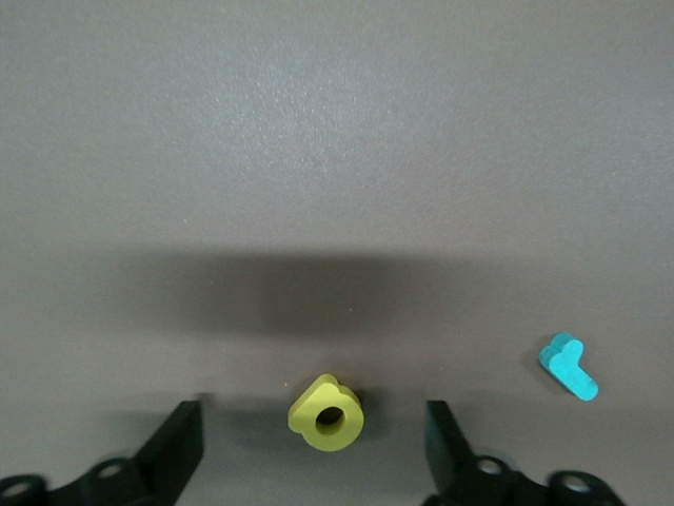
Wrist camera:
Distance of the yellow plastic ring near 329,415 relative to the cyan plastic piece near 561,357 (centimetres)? 9.3 cm.
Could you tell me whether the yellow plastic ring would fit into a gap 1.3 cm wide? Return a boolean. False
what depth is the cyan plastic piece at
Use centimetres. 15.6 cm.
